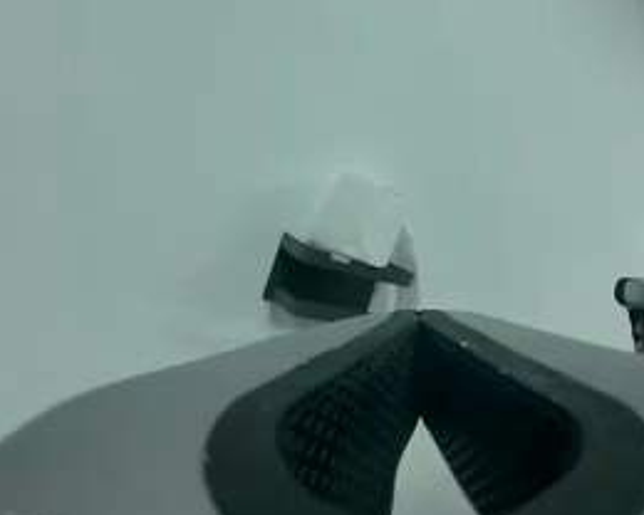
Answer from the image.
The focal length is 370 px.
Give the depth of the roll seen at column 357, row 221 relative to the camera.

0.486 meters.

What's the depth to the spot at column 283, row 251?

0.531 meters.

The spot at column 494, row 11 is how far from the camera?

0.592 meters.

is the camera less than 0.37 meters away from the spot at column 221, row 211

No.

Tell me by how much the spot at column 518, row 154 is farther from the camera than the spot at column 234, row 194.

0.193 meters.

